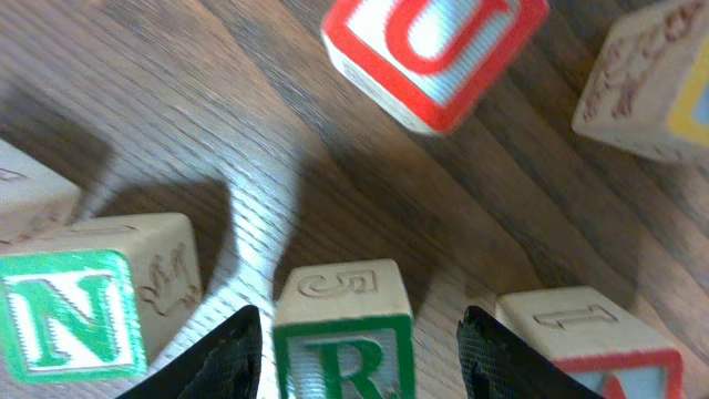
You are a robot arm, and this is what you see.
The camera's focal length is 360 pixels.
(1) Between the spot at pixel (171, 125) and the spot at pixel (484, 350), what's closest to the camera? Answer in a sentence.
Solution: The spot at pixel (484, 350) is nearer the lens.
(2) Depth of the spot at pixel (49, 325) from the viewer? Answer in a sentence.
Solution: The camera is 73 mm from the spot at pixel (49, 325).
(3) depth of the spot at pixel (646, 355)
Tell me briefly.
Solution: Somewhere near 77 mm.
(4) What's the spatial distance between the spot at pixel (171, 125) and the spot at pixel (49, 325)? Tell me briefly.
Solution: About 52 mm apart.
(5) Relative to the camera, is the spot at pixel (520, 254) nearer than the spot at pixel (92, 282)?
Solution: no
